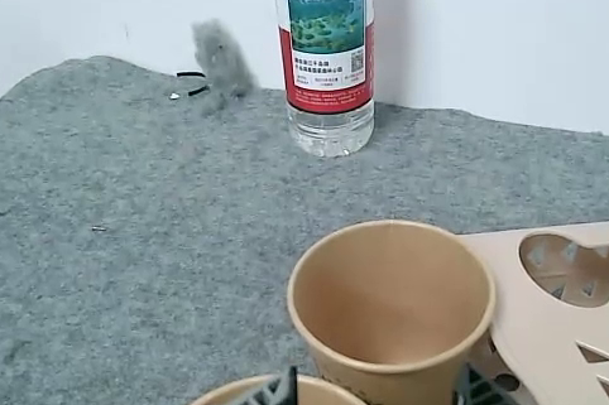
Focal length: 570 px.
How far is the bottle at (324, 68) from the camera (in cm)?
34.8
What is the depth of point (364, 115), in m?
0.37
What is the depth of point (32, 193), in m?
0.36
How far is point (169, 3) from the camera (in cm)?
43.2
